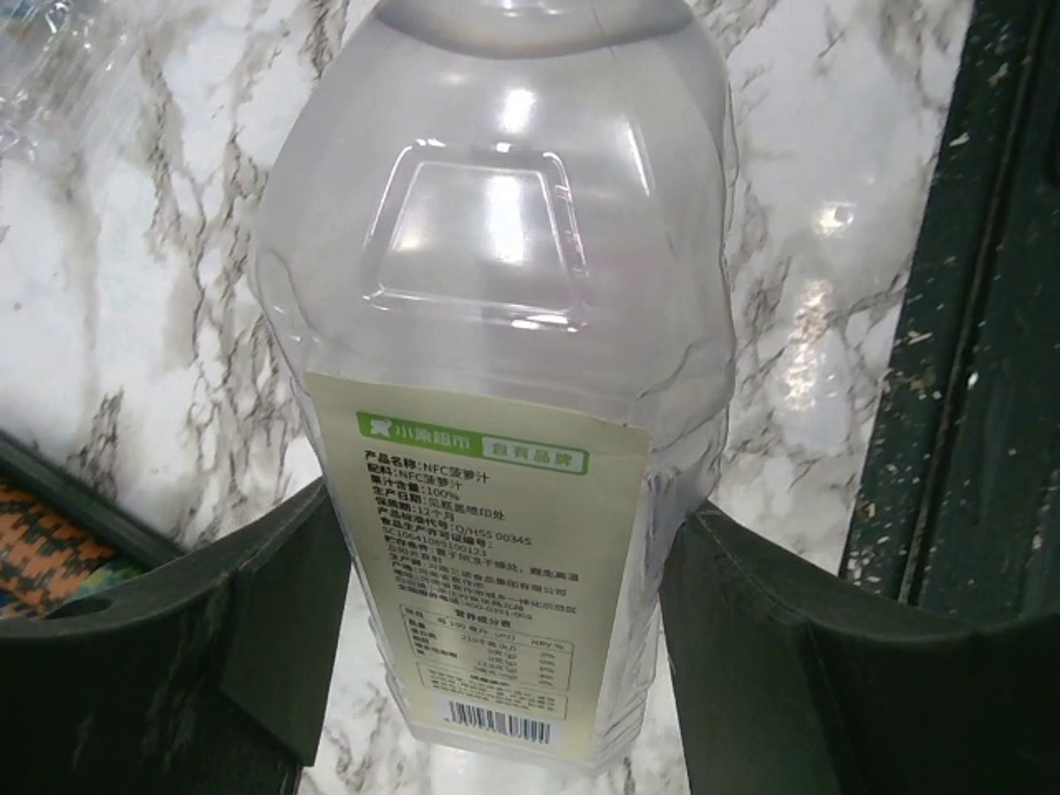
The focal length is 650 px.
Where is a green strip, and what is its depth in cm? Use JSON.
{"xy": [388, 429], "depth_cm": 10.3}
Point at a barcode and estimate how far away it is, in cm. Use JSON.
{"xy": [484, 719], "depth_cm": 14.8}
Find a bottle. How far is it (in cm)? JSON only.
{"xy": [491, 289], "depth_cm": 8.8}
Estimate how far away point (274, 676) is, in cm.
9.5
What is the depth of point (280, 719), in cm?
9.8
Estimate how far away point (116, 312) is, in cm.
35.1
